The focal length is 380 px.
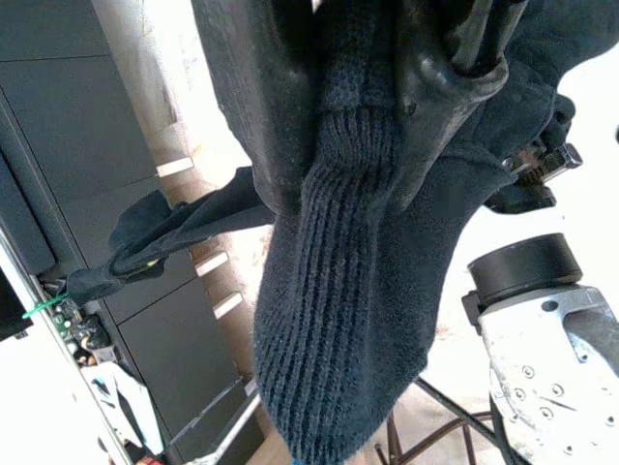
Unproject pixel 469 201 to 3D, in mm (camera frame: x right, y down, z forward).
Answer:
(58, -13, 141)

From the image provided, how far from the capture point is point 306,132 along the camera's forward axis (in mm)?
63

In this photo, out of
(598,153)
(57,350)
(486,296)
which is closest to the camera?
(486,296)

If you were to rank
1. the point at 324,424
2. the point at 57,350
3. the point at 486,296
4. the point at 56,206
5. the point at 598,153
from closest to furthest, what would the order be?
the point at 324,424 < the point at 486,296 < the point at 57,350 < the point at 598,153 < the point at 56,206

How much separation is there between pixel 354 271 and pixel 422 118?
1.04 inches

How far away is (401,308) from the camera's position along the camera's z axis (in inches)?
4.08

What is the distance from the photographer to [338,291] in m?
0.061

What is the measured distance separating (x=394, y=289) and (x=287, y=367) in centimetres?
4.8

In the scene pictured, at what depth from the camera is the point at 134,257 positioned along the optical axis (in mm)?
621

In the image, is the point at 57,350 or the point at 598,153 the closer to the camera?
the point at 57,350

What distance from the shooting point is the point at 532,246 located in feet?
0.778

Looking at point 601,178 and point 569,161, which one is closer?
point 569,161

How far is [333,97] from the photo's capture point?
0.060 metres

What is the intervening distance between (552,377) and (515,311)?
0.038m

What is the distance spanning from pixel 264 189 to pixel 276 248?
14 mm

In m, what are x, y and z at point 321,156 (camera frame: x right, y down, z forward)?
(0.002, -0.013, 0.064)

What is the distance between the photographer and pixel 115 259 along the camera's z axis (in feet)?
2.101

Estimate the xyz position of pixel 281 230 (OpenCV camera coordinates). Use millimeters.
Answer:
(-6, -2, 78)

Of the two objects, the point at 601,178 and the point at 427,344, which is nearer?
the point at 427,344

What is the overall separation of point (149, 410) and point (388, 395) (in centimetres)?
124.5

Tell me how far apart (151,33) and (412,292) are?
1.401m

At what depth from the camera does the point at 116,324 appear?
106.7 centimetres

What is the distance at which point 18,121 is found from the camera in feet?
2.951
